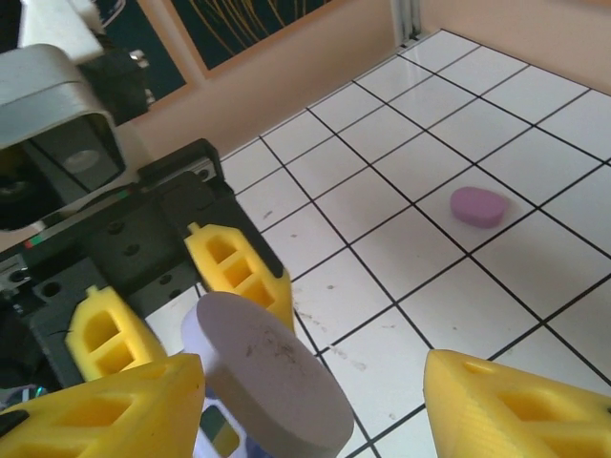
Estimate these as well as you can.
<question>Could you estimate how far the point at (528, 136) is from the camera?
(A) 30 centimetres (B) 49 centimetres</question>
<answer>(B) 49 centimetres</answer>
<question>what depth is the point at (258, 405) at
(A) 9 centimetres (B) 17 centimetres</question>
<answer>(A) 9 centimetres</answer>
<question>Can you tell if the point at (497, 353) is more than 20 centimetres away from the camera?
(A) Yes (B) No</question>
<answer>(A) Yes</answer>
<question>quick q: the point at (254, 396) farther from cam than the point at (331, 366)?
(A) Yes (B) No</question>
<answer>(B) No</answer>
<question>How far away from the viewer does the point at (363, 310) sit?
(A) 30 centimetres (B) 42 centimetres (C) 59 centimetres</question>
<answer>(B) 42 centimetres</answer>
